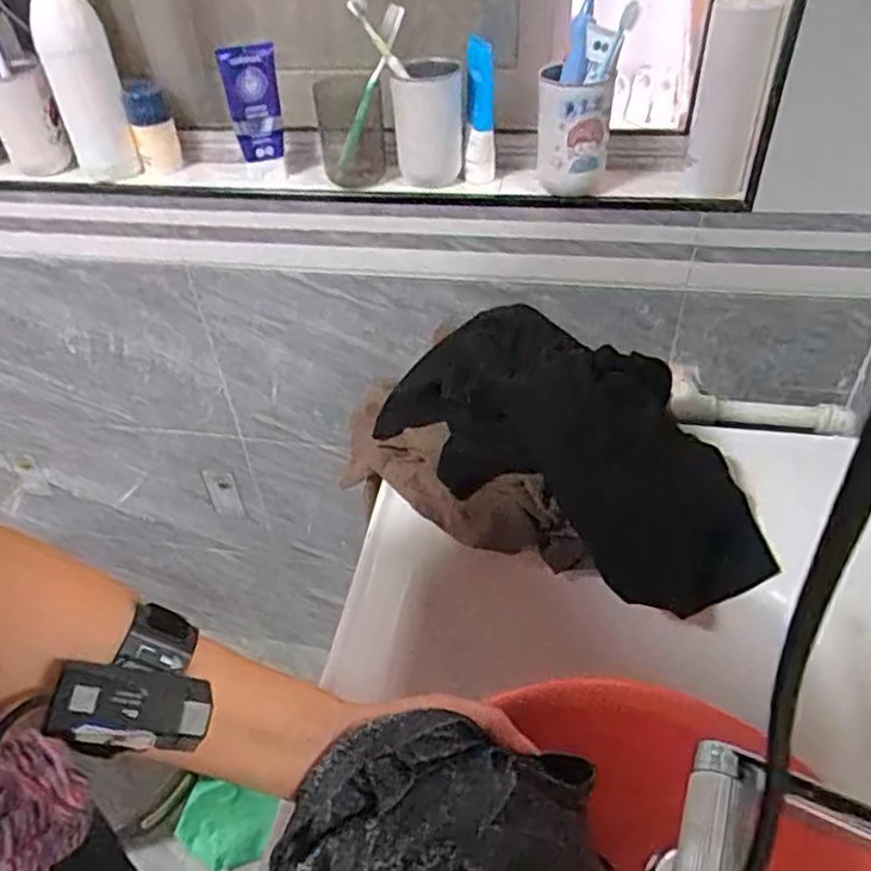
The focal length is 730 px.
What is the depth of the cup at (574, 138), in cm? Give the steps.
Opposite edges: (561, 64), (549, 193)
Physical size ≈ 14.5 cm
Size in pixels = √((561 - 549)² + (193 - 64)²) = 130 px
Distance = focal length · physical size / size in pixels = 730 · 14.5 / 130 = 81.4 cm
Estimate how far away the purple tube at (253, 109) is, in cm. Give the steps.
Opposite edges: (241, 43), (258, 162)
Physical size ≈ 13.9 cm
Size in pixels = √((258 - 241)² + (162 - 43)²) = 120 px
Distance = focal length · physical size / size in pixels = 730 · 13.9 / 120 = 84.6 cm
